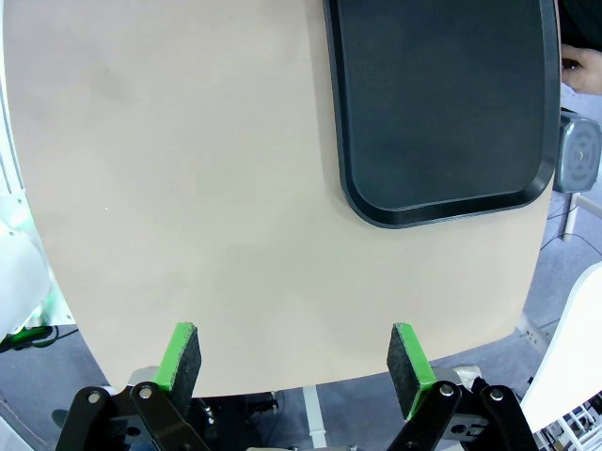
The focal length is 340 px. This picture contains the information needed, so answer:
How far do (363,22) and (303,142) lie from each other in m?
0.119

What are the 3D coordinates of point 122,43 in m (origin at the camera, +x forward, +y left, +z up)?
(0.227, 0.152, 0.162)

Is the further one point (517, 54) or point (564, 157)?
point (564, 157)

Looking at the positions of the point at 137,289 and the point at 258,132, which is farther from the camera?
the point at 137,289

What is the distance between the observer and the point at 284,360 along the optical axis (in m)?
0.392

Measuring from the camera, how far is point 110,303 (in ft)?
1.082

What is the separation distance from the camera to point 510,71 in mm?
273

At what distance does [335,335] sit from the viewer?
38.5 cm

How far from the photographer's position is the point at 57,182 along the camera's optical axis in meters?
0.267

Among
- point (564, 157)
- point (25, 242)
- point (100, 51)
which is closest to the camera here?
point (100, 51)

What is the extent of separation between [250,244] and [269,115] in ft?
0.402

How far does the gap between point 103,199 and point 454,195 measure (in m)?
0.347

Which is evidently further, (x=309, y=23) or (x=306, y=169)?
(x=306, y=169)

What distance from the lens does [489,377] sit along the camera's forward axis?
185.8 centimetres

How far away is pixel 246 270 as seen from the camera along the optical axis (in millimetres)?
333

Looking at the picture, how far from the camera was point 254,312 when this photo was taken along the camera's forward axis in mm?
356

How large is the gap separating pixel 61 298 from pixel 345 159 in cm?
47.5

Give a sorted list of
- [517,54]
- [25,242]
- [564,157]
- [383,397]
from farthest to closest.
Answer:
1. [383,397]
2. [564,157]
3. [25,242]
4. [517,54]

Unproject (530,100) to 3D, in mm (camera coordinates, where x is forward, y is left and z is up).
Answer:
(287, -247, 146)

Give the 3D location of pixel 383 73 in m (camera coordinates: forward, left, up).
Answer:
(0.265, -0.070, 0.139)

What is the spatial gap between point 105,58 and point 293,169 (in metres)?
0.198

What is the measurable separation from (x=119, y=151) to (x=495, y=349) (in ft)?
6.948

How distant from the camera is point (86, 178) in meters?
0.271
